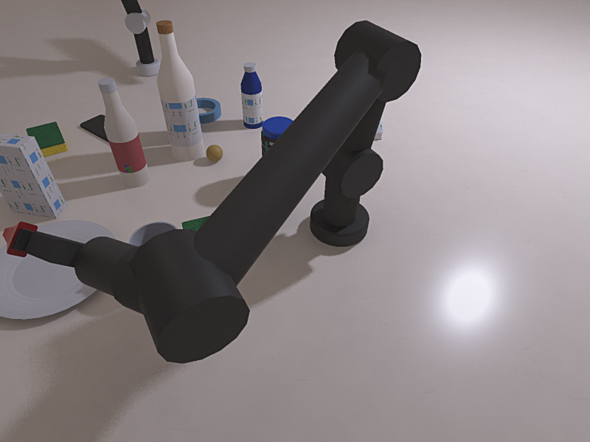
Query: In terms of depth, which comes first from the camera: the point at x=9, y=337 or the sponge seen at x=48, y=138?
Result: I'd say the point at x=9, y=337.
Query: In terms of depth, which comes first from the camera: the bottle seen at x=178, y=99 or the point at x=341, y=6?
Result: I'd say the bottle seen at x=178, y=99.
Query: In terms of depth, which comes first from the camera: the box seen at x=28, y=178 or the point at x=134, y=361?
Result: I'd say the point at x=134, y=361.
Query: In terms of depth, which comes first from the camera: the point at x=54, y=420 or the point at x=135, y=12?
Result: I'd say the point at x=54, y=420.
Query: In terms of depth, which comes first from the camera: the point at x=97, y=57 or the point at x=132, y=31?
Result: I'd say the point at x=132, y=31.
Query: What is the Euclidean distance between the box seen at x=28, y=178 and the sponge seen at x=48, y=138?
Result: Looks like 10.9 in.
Query: I'm wondering how far the bottle seen at x=178, y=99 is from the point at x=54, y=420.
Result: Straight line: 24.5 in.
